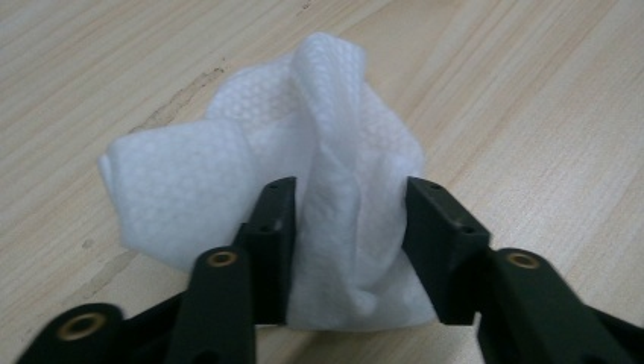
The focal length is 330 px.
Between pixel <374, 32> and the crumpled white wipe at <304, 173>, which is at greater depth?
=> pixel <374, 32>
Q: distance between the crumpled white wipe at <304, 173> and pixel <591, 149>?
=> about 11.0 centimeters
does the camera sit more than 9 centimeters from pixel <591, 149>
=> yes
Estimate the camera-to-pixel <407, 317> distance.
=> about 9.0 centimeters
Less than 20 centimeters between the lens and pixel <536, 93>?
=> yes
